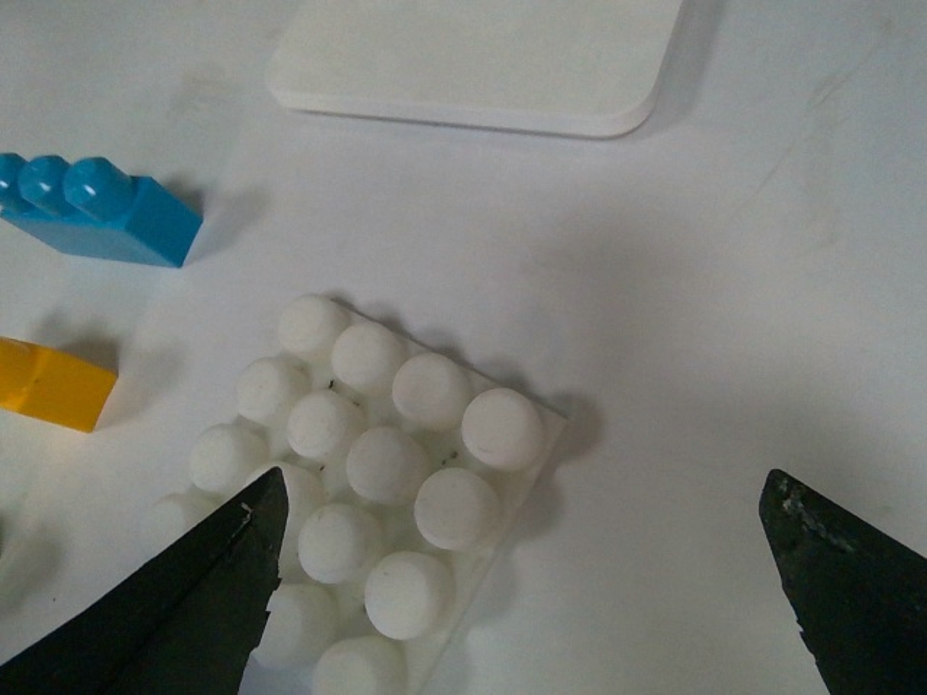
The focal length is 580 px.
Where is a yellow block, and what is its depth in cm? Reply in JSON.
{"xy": [47, 384], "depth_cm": 24.0}
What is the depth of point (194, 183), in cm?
31.7
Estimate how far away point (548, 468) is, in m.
0.209
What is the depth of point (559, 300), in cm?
23.3
